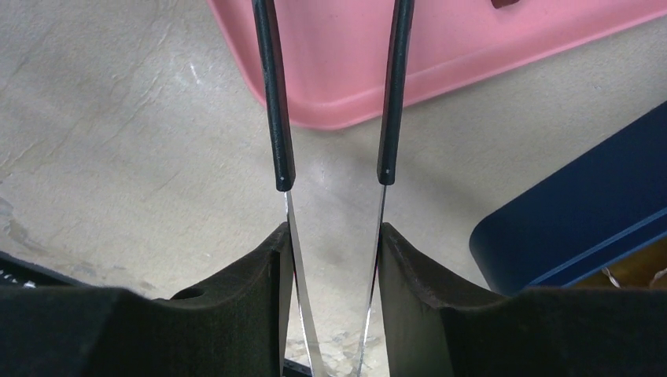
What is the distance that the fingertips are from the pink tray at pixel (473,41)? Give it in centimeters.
Approximately 10.0 cm.
